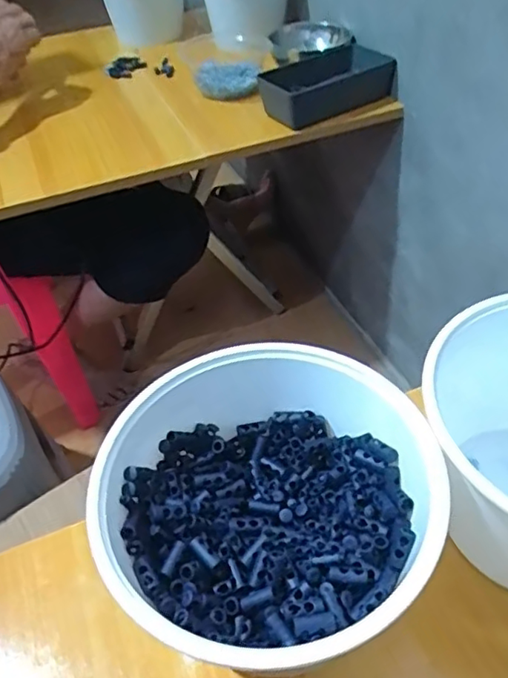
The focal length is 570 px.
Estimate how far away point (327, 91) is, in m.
0.789
